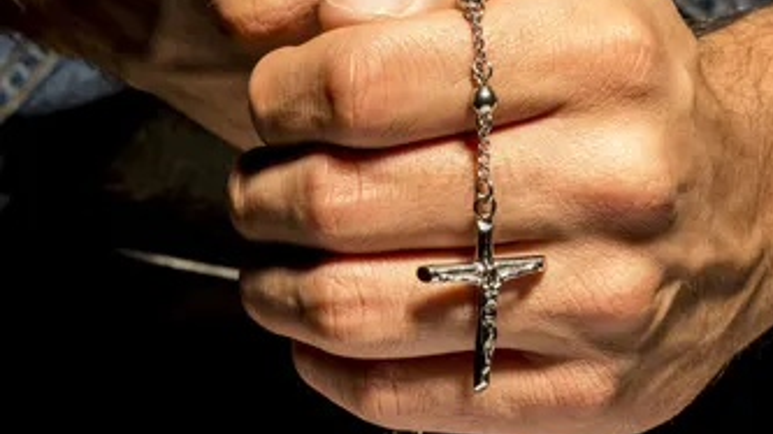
Find the true width of the crucifix at (486, 288). [millimetres] Tell me briefly.
The crucifix at (486, 288) is roughly 22 mm across.

Give me a length estimate for the crucifix at (486, 288). [millimetres] Tell me briefly.
The real-world length of the crucifix at (486, 288) comes to approximately 32 mm.

depth of the crucifix at (486, 288)
[millimetres] Tell me briefly.
From the lens, the crucifix at (486, 288) is about 390 mm away.

